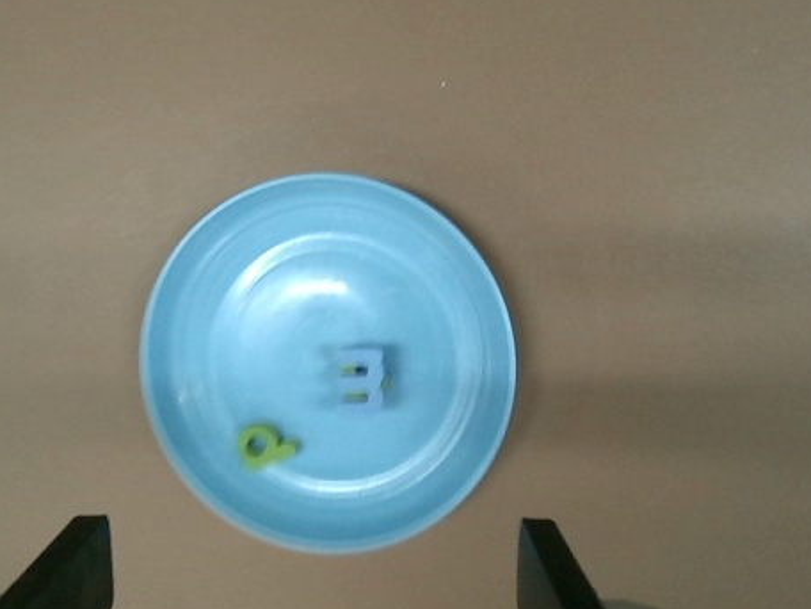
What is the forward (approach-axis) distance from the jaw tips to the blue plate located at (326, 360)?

8.7 in

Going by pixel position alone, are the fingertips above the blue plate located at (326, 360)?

no

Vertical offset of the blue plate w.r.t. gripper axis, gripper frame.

up 0.3 in

